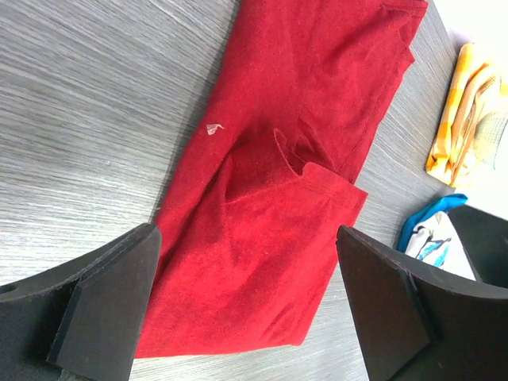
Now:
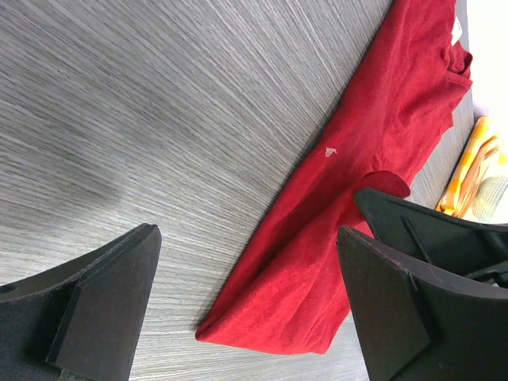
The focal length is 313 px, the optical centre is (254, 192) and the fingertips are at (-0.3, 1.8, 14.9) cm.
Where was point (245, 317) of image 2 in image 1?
[161, 317]
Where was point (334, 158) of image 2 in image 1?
[225, 133]
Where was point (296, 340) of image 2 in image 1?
[251, 336]
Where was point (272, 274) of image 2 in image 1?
[177, 263]
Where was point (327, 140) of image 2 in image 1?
[206, 115]
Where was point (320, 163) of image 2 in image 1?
[204, 143]
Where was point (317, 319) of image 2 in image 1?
[281, 311]
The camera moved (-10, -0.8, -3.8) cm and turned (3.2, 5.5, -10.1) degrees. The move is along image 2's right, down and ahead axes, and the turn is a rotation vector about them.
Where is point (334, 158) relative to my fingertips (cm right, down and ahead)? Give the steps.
In image 1: (225, 133)
Lens distortion: small
Without the rotation = (225, 133) rotated by (-3.2, -5.5, 10.1) degrees = (204, 143)
Parallax in x = 204 - 334 = -130 px
Pixels from centre = 204 - 254 = -50 px
Depth = (focal length · move right - pixels from centre · move ahead) / parallax = (313 · (-10) - (-50) · (-3.8)) / (-130) = (-3130 - 190) / (-130) = -3320 / (-130) = 25.5 cm
Right of the camera = (x - centre x) · depth / focal length = (334 - 254) · 25.5 / 313 = 6.5 cm
Down from the camera = (y - centre y) · depth / focal length = (158 - 192) · 25.5 / 313 = -2.8 cm
Offset = (right, down, depth) - fingertips = (6.5, -2.8, 25.5) - (-0.3, 1.8, 14.9) = (6.8, -4.6, 10.6) cm
Between the fingers? no
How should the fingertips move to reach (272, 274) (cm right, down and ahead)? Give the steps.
In image 1: (177, 263)
Lens distortion: small
Without the rotation = (177, 263) rotated by (-3.2, -5.5, 10.1) degrees = (130, 266)
Parallax in x = 130 - 272 = -142 px
Pixels from centre = 130 - 254 = -124 px
Depth = (focal length · move right - pixels from centre · move ahead) / parallax = (313 · (-10) - (-124) · (-3.8)) / (-142) = (-3130 - 471.2) / (-142) = -3601.2 / (-142) = 25.4 cm
Right of the camera = (x - centre x) · depth / focal length = (272 - 254) · 25.4 / 313 = 1.5 cm
Down from the camera = (y - centre y) · depth / focal length = (274 - 192) · 25.4 / 313 = 6.7 cm
Offset = (right, down, depth) - fingertips = (1.5, 6.7, 25.4) - (-0.3, 1.8, 14.9) = (1.8, 4.9, 10.5) cm
Between the fingers? no
